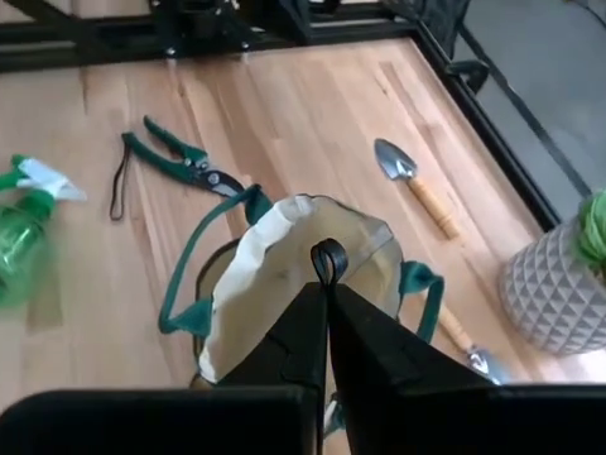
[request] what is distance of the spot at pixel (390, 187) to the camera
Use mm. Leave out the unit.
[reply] 543
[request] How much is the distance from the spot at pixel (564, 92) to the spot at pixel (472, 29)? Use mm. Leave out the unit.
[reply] 626
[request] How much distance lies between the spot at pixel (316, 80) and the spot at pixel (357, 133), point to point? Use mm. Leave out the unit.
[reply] 112
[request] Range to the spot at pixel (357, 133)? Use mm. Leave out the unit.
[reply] 579
